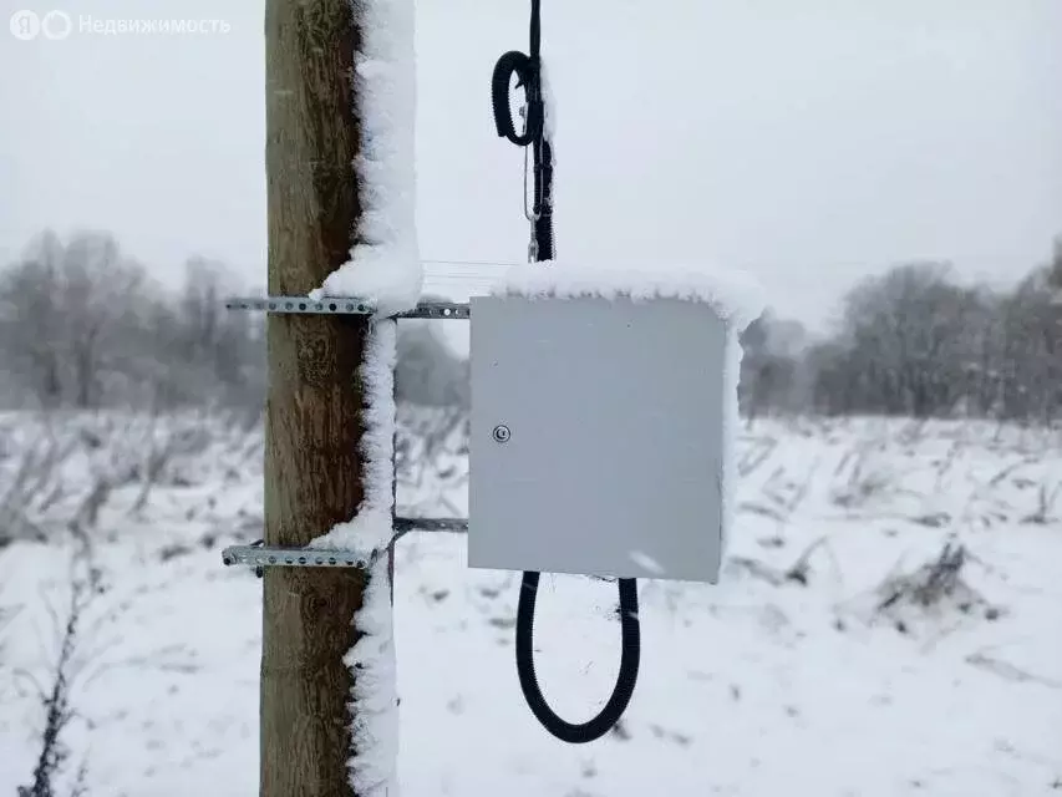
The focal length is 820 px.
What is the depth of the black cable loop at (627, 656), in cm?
130.8
